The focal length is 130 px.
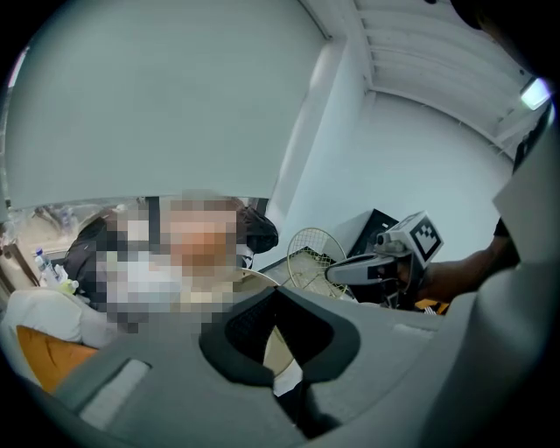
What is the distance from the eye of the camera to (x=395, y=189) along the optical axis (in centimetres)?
137.5

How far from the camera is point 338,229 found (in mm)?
1874

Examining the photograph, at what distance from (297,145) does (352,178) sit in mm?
1099

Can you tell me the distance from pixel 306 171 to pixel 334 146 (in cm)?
56.7

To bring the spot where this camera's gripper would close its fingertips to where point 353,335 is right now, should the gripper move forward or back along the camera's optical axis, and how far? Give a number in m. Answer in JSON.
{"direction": "back", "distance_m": 0.070}

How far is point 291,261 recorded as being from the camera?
69.91 inches

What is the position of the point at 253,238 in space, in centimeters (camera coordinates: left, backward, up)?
(18.0, -98.6, -12.1)

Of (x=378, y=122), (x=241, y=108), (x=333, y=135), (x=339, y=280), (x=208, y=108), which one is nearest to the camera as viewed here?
(x=339, y=280)

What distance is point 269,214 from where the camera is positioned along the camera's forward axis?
128.0 centimetres

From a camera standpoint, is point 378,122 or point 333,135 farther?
point 378,122

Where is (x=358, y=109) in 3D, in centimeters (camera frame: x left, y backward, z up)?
(-110.0, -130.1, 153.0)

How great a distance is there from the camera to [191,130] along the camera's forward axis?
507 millimetres

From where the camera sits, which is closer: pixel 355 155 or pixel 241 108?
pixel 241 108

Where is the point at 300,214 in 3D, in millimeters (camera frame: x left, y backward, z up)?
(-246, -1377, 81)

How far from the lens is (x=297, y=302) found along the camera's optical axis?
0.08 m

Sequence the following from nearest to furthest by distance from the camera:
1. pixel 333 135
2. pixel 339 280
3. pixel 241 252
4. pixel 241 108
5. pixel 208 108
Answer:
pixel 339 280
pixel 208 108
pixel 241 108
pixel 241 252
pixel 333 135

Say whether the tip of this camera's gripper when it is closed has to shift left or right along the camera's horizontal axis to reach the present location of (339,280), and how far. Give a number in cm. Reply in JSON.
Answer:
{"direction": "right", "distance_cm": 8.8}

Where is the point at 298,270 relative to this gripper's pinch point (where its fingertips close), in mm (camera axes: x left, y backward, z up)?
(-271, -1527, -572)

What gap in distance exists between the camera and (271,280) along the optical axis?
77.6 centimetres

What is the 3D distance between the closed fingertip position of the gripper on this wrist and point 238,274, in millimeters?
759

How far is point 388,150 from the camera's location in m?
1.34

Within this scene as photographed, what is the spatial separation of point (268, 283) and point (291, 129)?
1.19 metres

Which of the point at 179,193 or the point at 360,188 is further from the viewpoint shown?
the point at 360,188

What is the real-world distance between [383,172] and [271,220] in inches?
63.96

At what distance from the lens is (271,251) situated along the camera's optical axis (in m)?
1.30

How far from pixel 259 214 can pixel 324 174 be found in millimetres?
849

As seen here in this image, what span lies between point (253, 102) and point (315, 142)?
1.827 ft
